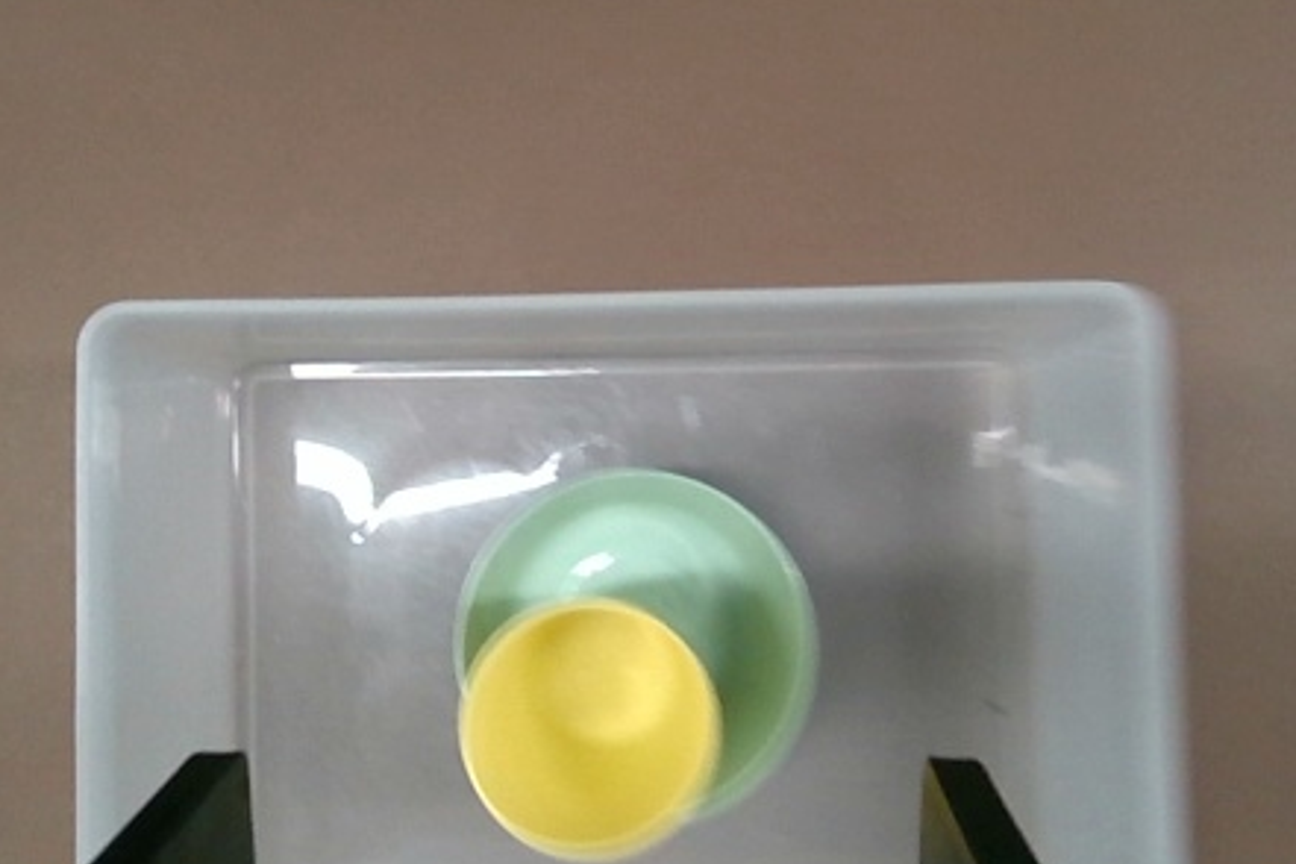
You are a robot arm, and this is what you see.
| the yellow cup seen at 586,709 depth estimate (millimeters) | 355 |
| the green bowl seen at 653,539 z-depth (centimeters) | 42.9 |
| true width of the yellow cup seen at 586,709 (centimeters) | 7.8 |
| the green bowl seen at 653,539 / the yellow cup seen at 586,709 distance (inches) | 3.5 |
